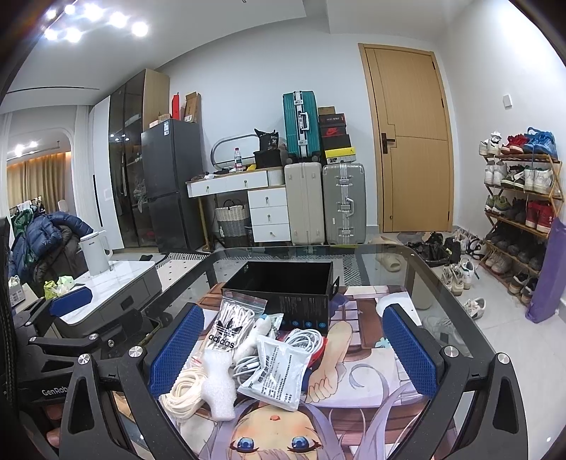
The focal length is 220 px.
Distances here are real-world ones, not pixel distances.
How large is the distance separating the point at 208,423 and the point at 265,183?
173.6 cm

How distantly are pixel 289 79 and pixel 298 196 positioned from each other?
4.368ft

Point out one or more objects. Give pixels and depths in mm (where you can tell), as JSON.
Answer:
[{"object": "flat white packet", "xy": [279, 372], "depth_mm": 213}, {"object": "open black box", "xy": [283, 287], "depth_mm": 417}, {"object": "cream rope coil", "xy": [180, 389]}]

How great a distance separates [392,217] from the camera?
6.871 ft

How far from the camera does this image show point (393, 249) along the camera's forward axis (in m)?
0.651

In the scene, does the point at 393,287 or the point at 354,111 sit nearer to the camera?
the point at 393,287

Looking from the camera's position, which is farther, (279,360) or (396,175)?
(396,175)

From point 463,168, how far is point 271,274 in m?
2.339

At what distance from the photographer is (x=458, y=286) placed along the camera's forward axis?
96.0 cm

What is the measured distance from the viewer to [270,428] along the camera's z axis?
16.9cm

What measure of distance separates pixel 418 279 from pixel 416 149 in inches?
77.61

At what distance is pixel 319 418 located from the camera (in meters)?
0.178

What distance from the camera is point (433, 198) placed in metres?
1.935

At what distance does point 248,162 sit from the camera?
180.6cm

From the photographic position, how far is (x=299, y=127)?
1568 mm

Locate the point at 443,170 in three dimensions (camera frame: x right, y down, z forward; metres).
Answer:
(1.601, -0.799, 1.806)

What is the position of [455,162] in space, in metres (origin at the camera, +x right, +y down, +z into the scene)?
(1.734, -0.889, 1.725)

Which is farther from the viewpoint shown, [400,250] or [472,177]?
[472,177]
